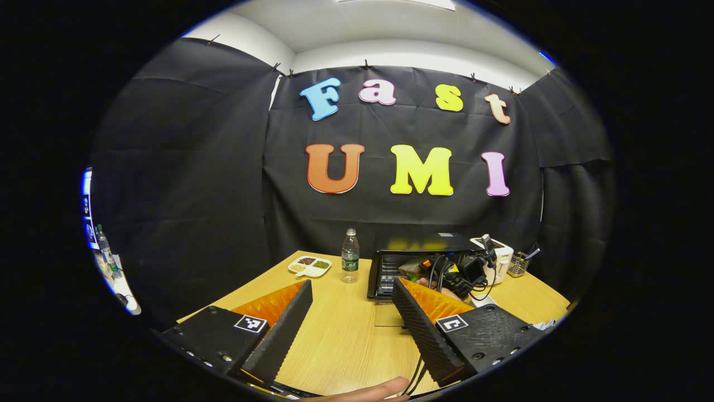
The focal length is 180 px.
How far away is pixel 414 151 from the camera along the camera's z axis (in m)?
0.85

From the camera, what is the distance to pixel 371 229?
867 millimetres

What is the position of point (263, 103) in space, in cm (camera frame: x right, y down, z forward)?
(-52.2, -66.0, 76.1)

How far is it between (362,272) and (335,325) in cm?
30.9

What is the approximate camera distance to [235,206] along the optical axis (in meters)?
0.72

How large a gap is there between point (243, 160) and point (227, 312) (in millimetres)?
883

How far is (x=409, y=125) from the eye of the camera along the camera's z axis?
0.85 metres

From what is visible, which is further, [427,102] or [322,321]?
[427,102]

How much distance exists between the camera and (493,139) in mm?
757

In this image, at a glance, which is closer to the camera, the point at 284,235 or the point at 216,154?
the point at 216,154

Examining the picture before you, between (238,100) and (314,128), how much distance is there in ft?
1.57

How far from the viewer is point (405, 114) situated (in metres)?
0.84

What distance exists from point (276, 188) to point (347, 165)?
0.40 meters

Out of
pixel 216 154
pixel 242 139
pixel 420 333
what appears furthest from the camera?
pixel 242 139

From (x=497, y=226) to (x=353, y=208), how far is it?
80.1 cm

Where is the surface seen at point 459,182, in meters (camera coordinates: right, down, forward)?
(0.559, -0.134, 0.823)

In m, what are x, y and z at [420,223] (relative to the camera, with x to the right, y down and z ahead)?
(0.333, 0.102, 0.849)

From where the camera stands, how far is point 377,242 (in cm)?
48.8

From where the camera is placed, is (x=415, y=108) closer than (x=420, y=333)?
No

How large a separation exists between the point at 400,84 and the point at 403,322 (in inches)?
50.60

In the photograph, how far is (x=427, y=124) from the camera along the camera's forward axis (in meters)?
0.84

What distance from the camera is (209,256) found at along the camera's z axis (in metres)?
0.57

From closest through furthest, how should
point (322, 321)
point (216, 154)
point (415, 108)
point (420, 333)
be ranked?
point (420, 333), point (322, 321), point (216, 154), point (415, 108)
